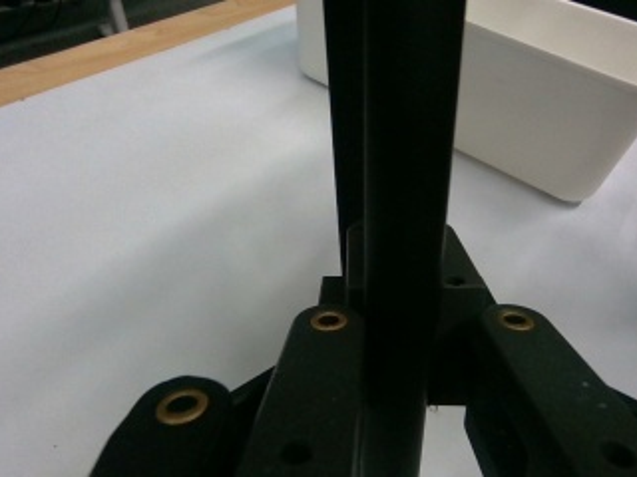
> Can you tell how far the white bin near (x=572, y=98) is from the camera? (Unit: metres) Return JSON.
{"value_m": 0.245}
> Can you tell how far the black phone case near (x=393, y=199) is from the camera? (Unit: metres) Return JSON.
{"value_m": 0.065}
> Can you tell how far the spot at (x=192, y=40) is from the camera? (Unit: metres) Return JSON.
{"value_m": 0.464}
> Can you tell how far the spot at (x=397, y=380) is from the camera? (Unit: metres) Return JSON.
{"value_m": 0.078}
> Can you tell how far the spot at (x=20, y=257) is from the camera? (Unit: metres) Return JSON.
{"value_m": 0.247}
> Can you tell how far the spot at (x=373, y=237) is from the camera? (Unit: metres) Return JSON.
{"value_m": 0.069}
